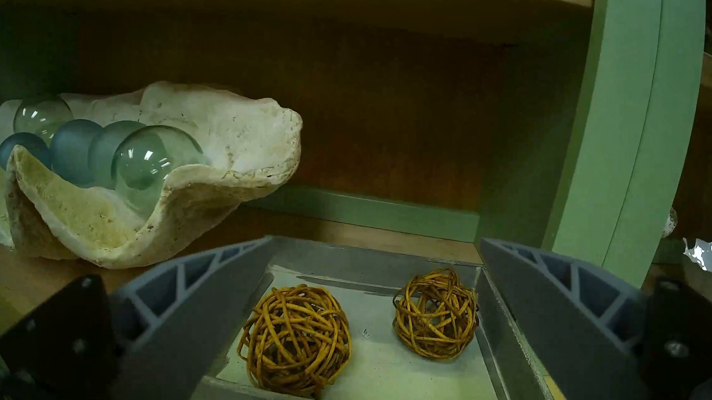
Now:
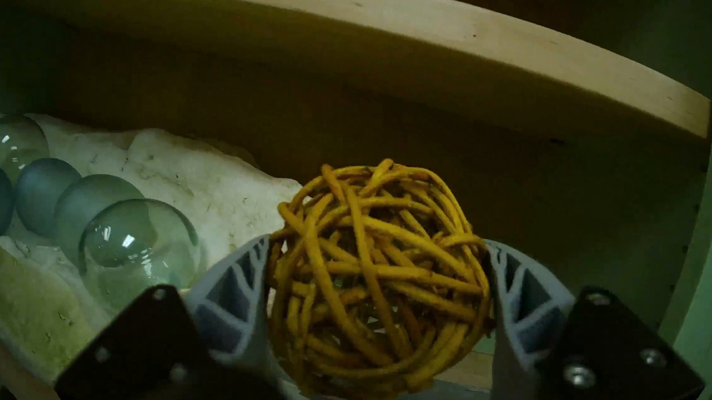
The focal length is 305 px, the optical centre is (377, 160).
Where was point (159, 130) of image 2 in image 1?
[162, 83]
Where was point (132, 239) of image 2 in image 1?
[151, 152]
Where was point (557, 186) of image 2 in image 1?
[511, 86]
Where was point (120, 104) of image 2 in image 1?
[127, 71]
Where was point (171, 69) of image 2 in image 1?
[165, 32]
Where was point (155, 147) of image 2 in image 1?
[162, 96]
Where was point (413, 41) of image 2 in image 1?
out of view
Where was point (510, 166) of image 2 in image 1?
[470, 74]
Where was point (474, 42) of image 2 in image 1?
out of view
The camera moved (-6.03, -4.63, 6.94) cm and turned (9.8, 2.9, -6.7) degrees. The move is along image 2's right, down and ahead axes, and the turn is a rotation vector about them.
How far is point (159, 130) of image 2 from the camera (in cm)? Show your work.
In image 1: (162, 83)
Lens distortion: too large to triangulate
Depth: about 36.0 cm
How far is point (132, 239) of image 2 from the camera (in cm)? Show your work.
In image 1: (151, 152)
Lens distortion: too large to triangulate
Depth: about 20.1 cm
